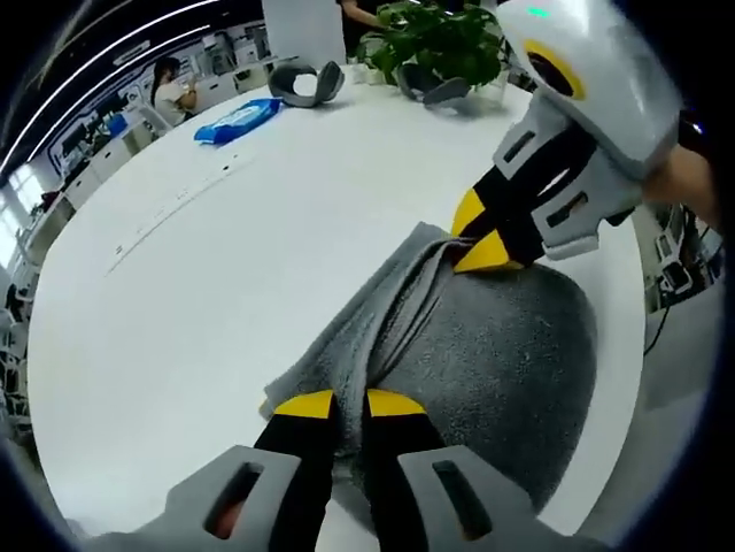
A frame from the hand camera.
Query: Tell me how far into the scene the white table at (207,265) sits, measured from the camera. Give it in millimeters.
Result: roughly 194 millimeters
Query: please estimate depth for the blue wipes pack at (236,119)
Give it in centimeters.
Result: roughly 35.6 centimeters
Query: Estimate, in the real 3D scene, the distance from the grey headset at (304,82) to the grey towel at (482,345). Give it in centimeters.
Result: roughly 87.4 centimeters
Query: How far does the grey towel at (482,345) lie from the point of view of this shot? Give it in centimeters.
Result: roughly 12.7 centimeters
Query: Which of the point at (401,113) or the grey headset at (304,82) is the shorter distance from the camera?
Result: the point at (401,113)
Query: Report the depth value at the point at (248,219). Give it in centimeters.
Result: roughly 22.3 centimeters
